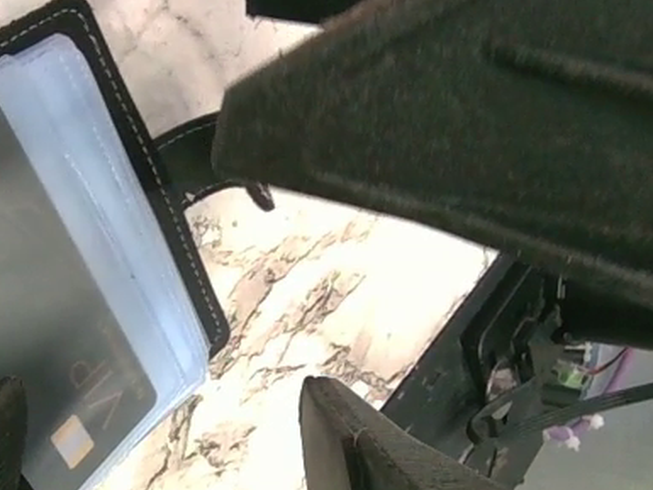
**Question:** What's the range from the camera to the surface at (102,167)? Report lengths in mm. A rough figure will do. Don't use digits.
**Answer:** one hundred seventy millimetres

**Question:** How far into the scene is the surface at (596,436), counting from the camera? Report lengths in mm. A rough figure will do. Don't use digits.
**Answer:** five hundred two millimetres

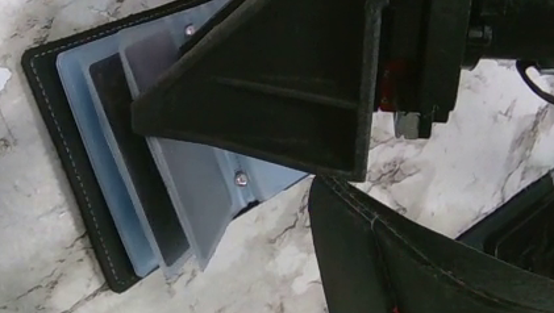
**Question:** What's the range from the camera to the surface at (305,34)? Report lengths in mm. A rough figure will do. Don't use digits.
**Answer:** one hundred sixty-six millimetres

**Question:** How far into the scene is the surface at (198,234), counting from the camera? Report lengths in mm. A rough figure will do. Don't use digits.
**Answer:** two hundred thirty millimetres

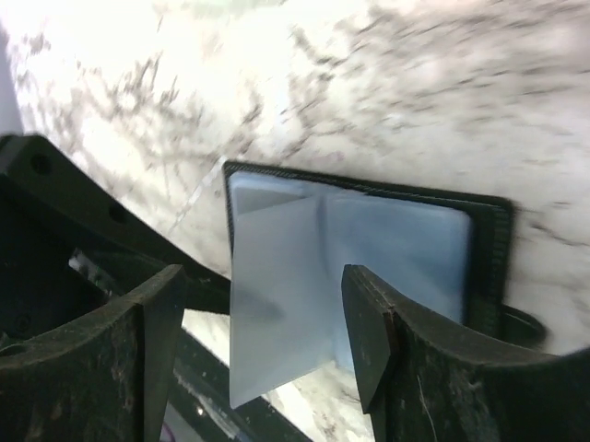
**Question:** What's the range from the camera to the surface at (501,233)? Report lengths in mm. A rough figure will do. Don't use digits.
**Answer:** one hundred forty-one millimetres

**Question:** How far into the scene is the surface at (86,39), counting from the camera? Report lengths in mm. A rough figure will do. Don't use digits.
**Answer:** three hundred thirty-one millimetres

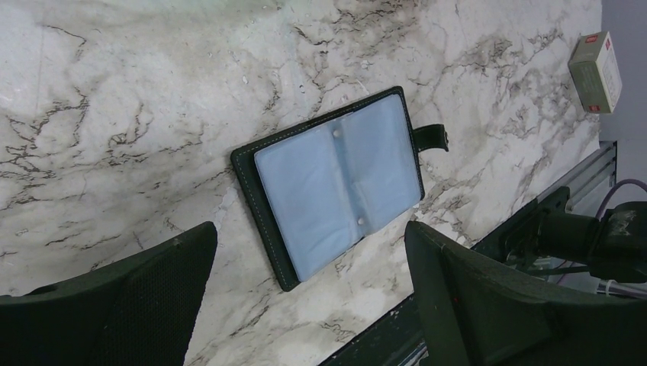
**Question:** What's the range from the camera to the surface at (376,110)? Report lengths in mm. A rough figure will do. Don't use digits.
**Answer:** two hundred fifty millimetres

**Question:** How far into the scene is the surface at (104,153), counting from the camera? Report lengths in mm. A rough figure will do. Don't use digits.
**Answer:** one hundred sixty-three millimetres

